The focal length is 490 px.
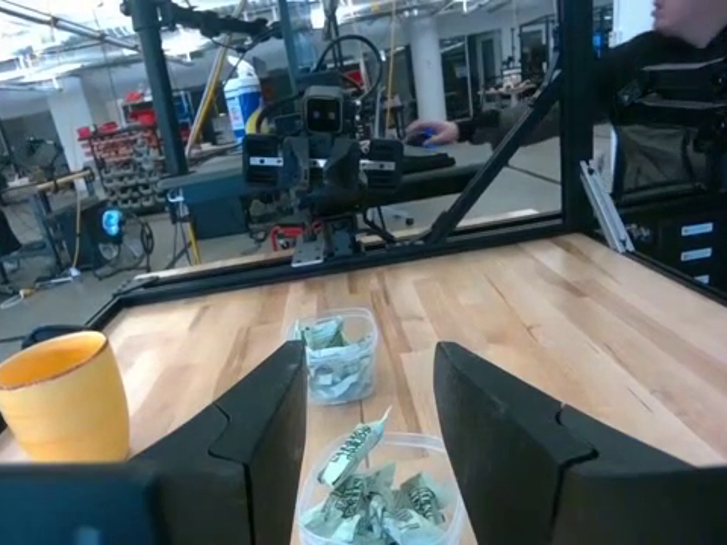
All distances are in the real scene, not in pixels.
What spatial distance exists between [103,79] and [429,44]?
2.154 m

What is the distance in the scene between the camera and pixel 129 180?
313.2cm

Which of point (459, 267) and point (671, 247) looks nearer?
point (459, 267)

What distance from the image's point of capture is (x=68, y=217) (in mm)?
3122

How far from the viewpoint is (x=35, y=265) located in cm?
331.6

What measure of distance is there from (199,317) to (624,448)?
0.490m

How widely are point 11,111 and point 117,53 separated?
2.712ft

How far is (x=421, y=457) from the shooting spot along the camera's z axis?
0.294 metres

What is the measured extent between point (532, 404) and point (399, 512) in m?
0.181

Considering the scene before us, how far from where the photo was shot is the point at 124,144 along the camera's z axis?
10.061 ft

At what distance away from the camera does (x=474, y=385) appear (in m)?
0.084

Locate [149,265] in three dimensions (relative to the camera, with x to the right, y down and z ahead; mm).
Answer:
(-1319, -42, 2919)

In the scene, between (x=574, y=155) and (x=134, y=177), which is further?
(x=134, y=177)

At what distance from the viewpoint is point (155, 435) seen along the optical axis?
1.136 ft

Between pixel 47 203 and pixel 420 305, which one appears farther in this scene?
pixel 47 203

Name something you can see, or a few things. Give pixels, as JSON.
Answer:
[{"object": "person", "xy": [709, 37]}]

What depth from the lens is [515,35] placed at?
306.1 centimetres

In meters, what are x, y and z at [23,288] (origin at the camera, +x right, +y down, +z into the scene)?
(-2.173, 0.101, 2.956)
